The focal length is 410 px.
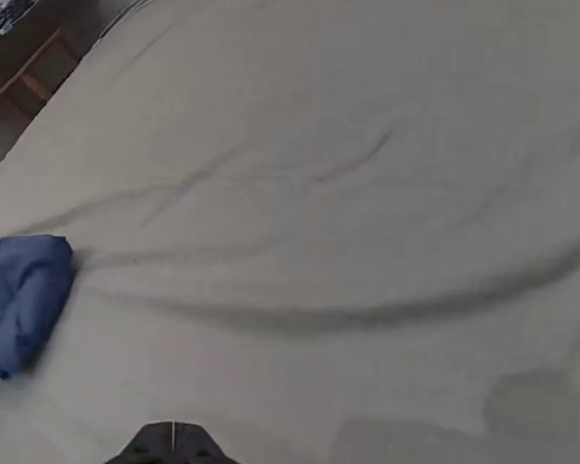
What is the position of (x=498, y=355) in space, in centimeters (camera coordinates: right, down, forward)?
(11.2, 6.0, 19.7)

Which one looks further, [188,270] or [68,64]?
[68,64]

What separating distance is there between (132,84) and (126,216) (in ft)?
1.243

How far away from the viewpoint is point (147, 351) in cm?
29.8

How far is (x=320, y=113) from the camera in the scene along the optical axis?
381 millimetres

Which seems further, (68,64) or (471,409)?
(68,64)

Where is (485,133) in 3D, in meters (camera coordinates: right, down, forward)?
(0.146, -0.071, 0.284)

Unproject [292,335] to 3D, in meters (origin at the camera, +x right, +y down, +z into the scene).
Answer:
(0.003, 0.064, 0.257)

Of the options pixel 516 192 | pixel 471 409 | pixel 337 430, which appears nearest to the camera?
pixel 471 409

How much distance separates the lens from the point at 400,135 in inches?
12.63

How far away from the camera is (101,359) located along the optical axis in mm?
314

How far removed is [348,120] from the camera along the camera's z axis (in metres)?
0.359

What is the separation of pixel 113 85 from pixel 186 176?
48.0cm

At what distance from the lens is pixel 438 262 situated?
0.245 m

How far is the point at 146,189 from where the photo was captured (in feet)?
1.450

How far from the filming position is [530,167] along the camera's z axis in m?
0.252

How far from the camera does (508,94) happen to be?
0.295 meters

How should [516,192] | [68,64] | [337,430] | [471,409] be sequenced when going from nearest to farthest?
[471,409], [337,430], [516,192], [68,64]

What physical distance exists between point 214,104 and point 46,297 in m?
0.300

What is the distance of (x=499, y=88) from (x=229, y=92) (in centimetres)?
31.1

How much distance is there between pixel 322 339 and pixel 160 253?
0.616 ft

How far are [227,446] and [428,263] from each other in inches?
6.40

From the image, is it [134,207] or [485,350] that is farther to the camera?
[134,207]
